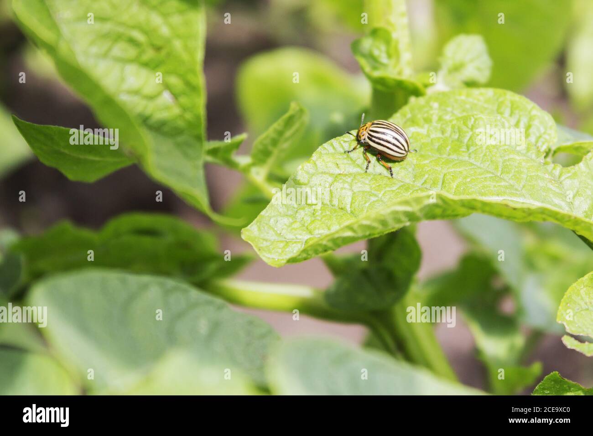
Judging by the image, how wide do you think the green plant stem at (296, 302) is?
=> Roughly 0.5cm.
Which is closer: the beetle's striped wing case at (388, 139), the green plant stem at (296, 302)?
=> The beetle's striped wing case is in front.
